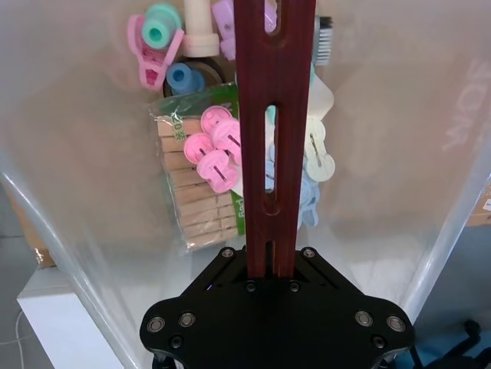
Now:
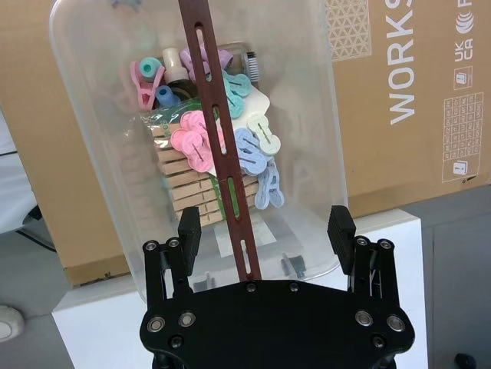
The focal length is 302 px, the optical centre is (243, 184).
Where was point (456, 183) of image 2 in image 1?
[482, 218]
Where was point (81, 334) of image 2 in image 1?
[51, 321]
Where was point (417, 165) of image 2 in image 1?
[449, 196]
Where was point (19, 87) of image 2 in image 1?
out of view
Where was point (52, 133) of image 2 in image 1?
[18, 96]
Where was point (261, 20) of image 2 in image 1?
out of view
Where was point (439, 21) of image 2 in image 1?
out of view
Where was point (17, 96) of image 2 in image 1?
out of view
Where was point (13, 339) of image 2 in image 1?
out of view
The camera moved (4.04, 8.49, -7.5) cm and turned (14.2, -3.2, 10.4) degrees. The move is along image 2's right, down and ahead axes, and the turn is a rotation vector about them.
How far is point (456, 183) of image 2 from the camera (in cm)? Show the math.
Same point in image 1: (482, 218)
Lens distortion: small
Without the rotation = (482, 218) rotated by (-14.2, 3.2, -10.4) degrees = (532, 250)
Disparity in x = 532 − 456 = 76 px
Pixels from centre = 532 − 243 = 289 px
Depth = (focal length × move right − pixels from centre × move ahead) ÷ disparity = (302 × 4.04 − 289 × (-7.5)) ÷ 76 = (1220.08 − (-2167.5)) ÷ 76 = 3387.58 ÷ 76 = 44.6 cm
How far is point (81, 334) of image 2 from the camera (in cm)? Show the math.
Same point in image 1: (51, 321)
Lens distortion: small
Without the rotation = (51, 321) rotated by (-14.2, 3.2, -10.4) degrees = (81, 456)
Disparity in y = 456 − 334 = 122 px
Pixels from centre = 456 − 184 = 272 px
Depth = (focal length × move down − pixels from centre × move ahead) ÷ disparity = (302 × 8.49 − 272 × (-7.5)) ÷ 122 = (2563.98 − (-2040)) ÷ 122 = 4603.98 ÷ 122 = 37.7 cm
